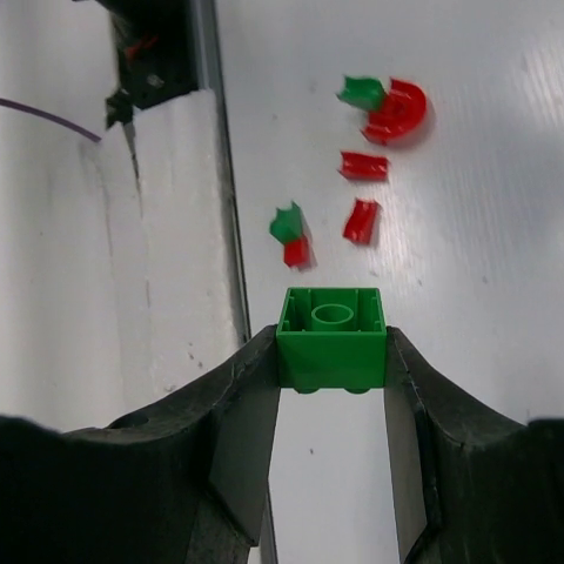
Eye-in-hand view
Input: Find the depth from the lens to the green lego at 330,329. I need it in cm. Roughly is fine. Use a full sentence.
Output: The green lego at 330,329 is at a depth of 14 centimeters.
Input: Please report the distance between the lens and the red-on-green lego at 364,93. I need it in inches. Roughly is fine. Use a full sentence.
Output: The camera sees the red-on-green lego at 364,93 at a depth of 13 inches.
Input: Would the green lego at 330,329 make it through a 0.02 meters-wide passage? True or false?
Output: false
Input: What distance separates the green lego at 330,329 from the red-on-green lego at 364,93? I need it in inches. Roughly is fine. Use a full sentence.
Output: The distance separating the green lego at 330,329 and the red-on-green lego at 364,93 is roughly 9 inches.
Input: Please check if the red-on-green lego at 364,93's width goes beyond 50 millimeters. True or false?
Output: false
